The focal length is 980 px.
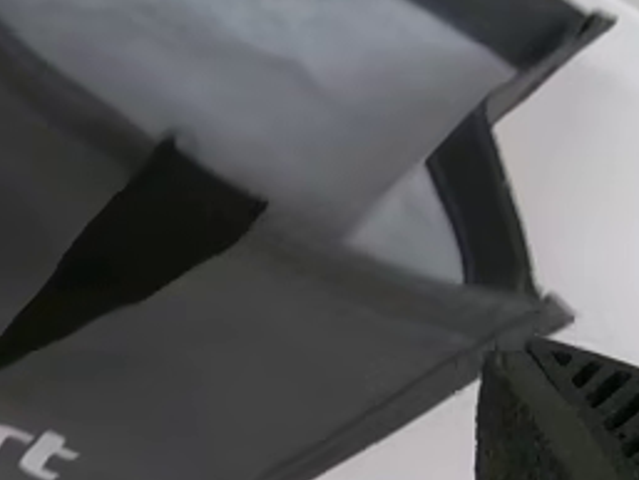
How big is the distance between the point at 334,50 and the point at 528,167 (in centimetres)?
9.8

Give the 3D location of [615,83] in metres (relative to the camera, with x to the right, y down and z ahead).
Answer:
(0.103, -0.055, 0.361)

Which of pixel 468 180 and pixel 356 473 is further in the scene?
pixel 356 473

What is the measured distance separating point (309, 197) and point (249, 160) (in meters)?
0.029

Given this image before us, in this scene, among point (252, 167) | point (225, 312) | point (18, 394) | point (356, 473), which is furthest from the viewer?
point (356, 473)

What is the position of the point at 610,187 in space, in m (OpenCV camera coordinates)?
(0.112, -0.020, 0.396)

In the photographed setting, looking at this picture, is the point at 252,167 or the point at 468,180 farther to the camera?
the point at 252,167

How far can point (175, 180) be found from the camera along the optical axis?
202mm

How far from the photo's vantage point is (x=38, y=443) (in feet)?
1.142

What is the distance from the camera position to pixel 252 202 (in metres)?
0.206

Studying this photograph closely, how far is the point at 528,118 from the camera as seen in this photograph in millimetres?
379

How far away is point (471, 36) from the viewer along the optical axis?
329 mm

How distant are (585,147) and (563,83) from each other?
1.23 inches

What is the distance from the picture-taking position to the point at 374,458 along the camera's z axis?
1.903 feet

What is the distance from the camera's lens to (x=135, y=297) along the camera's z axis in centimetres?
23.2

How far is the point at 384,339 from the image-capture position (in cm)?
25.2

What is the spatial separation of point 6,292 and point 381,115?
0.505ft

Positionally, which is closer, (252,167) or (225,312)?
(225,312)

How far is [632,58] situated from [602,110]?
24 mm

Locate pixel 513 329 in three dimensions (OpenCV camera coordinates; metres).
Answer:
(0.047, 0.022, 0.243)

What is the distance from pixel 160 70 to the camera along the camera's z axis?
36.9 centimetres

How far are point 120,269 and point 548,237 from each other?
24.3 cm

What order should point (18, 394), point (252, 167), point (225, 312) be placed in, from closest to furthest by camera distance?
point (225, 312) → point (18, 394) → point (252, 167)
